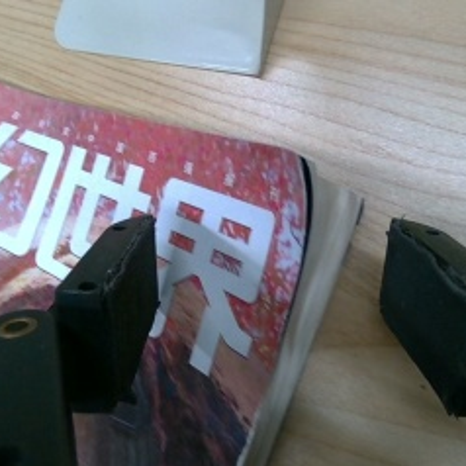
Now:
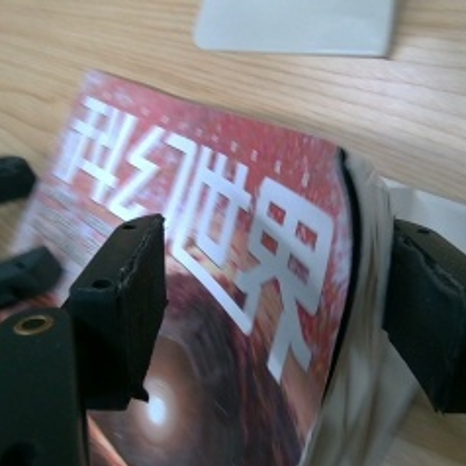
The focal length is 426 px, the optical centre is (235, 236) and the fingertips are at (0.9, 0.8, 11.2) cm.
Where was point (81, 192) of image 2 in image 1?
out of view
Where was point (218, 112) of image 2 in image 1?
[93, 110]
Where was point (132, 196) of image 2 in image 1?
out of view
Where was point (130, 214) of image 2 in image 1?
out of view
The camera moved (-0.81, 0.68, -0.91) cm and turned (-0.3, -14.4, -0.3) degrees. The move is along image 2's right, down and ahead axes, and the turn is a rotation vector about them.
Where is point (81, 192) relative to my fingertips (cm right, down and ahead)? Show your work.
In image 1: out of view, so can't triangulate
Depth ~ 19.1 cm
Right of the camera = (x - centre x) * depth / focal length = (81 - 235) * 19.1 / 426 = -6.9 cm
Down from the camera = (y - centre y) * depth / focal length = (192 - 236) * 19.1 / 426 = -2.0 cm
Offset = (right, down, depth) - fingertips = (-6.9, -2.0, 19.1) - (0.9, 0.8, 11.2) = (-7.8, -2.8, 7.9) cm
Is that point where the fingertips would close? no
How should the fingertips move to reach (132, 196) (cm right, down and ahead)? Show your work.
In image 1: out of view, so can't triangulate
Depth ~ 17.1 cm
Right of the camera = (x - centre x) * depth / focal length = (132 - 235) * 17.1 / 426 = -4.1 cm
Down from the camera = (y - centre y) * depth / focal length = (196 - 236) * 17.1 / 426 = -1.6 cm
Offset = (right, down, depth) - fingertips = (-4.1, -1.6, 17.1) - (0.9, 0.8, 11.2) = (-5.0, -2.4, 5.9) cm
Is that point where the fingertips would close? no
